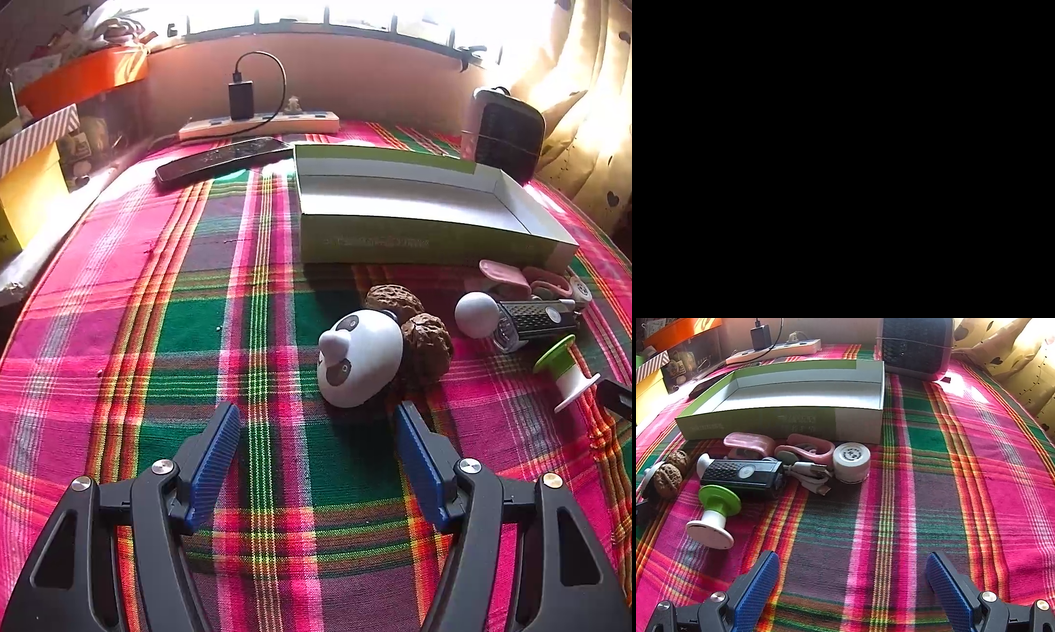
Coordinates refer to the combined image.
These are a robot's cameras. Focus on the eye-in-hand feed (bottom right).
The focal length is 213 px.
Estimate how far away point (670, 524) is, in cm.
13.2
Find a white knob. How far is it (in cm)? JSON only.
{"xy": [703, 465], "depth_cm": 14.4}
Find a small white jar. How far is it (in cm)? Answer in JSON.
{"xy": [852, 462], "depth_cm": 14.3}
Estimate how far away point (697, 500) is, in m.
0.148
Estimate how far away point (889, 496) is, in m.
0.148
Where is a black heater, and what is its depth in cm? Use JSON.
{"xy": [915, 341], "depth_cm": 23.6}
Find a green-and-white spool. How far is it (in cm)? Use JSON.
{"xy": [717, 515], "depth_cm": 11.2}
